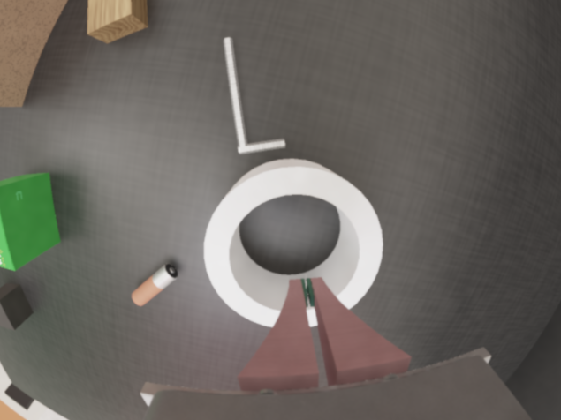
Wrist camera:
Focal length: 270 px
lens-to-block at (x=12, y=306) distance - 18.7cm
depth of the battery at (x=155, y=284) - 19.0cm
the spot at pixel (x=137, y=157) camera depth - 17.7cm
depth to the hex key at (x=238, y=108) - 16.5cm
the box at (x=25, y=220) z distance from camera - 14.6cm
spatial distance the hex key at (x=238, y=108) to the battery at (x=155, y=284) - 14.8cm
farther from viewpoint the spot at pixel (x=352, y=83) vs the spot at pixel (x=295, y=268) - the spot at pixel (x=295, y=268)
the spot at pixel (x=380, y=192) distance to camera - 18.9cm
